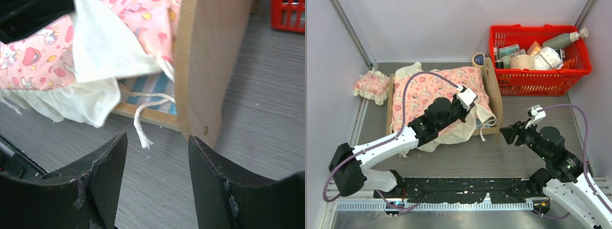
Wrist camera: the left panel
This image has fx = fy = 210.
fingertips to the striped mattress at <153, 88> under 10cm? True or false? false
